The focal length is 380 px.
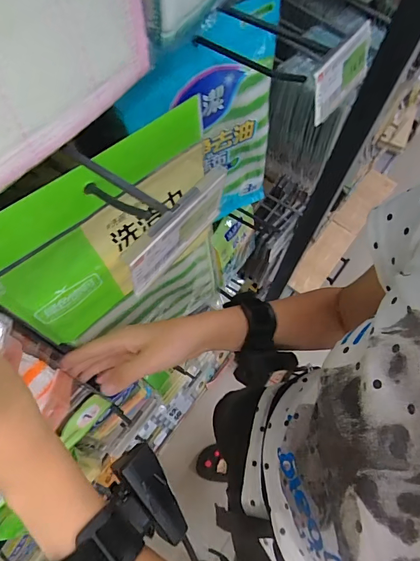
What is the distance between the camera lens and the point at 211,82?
0.390 m

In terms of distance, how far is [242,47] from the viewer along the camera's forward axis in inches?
15.86

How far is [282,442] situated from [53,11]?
372 millimetres

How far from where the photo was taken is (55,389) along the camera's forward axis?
36.3 centimetres

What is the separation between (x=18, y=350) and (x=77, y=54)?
232mm

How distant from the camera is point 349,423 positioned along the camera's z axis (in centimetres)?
25.7

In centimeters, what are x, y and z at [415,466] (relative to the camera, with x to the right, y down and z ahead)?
(11.5, 10.4, 21.0)

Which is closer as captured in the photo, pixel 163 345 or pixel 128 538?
pixel 128 538

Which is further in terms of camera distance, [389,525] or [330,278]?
[330,278]

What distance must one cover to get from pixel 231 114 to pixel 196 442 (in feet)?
3.797

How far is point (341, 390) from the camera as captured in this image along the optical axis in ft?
0.902

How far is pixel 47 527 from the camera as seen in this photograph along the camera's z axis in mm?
231

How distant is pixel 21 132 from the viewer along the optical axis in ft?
0.630

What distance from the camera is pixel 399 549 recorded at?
203 millimetres

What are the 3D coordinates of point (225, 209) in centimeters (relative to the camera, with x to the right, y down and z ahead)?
(2.3, -11.0, 58.3)

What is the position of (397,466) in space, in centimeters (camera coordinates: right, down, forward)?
(10.9, 10.9, 21.9)

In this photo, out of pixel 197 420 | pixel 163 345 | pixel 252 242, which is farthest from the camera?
pixel 197 420

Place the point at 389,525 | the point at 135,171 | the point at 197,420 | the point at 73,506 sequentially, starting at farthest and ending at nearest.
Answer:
the point at 197,420, the point at 135,171, the point at 73,506, the point at 389,525

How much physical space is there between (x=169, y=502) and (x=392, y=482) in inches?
6.22

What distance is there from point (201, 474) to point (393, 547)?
3.606ft

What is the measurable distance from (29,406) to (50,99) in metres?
0.197

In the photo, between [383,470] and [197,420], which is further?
[197,420]

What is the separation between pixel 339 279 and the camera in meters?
1.328
